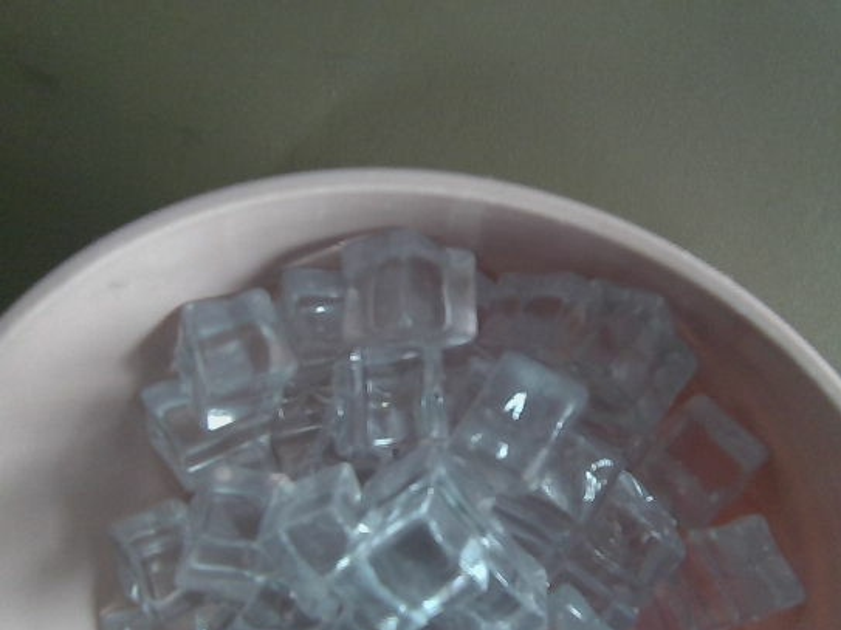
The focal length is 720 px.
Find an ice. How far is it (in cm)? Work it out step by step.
Position in the image: (236, 362)
Opposite edges: (215, 299), (252, 416)
Size in the image = sqrt((252 - 215)^2 + (416 - 299)^2) = 123 px
Real size: about 2.9 cm
Depth = focal length * real size / size in the image = 720 * 2.9 / 123 = 17.0 cm
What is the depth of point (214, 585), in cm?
16.9
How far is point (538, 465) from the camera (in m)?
0.15
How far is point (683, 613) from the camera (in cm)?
17.2
